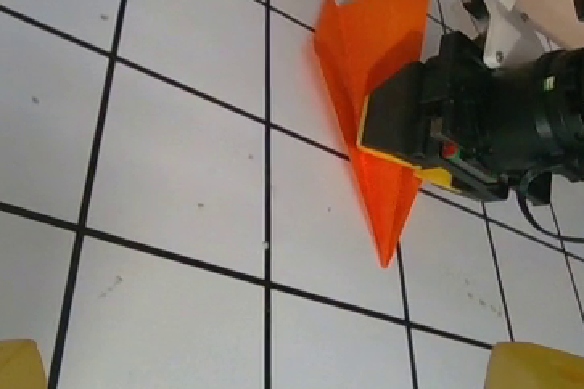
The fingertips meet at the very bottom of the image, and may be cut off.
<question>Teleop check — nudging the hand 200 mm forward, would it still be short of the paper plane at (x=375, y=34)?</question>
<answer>yes</answer>
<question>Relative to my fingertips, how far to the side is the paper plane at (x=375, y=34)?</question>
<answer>About 79 mm to the right.</answer>
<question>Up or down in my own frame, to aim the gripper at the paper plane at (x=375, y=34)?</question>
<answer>You'd move down.</answer>
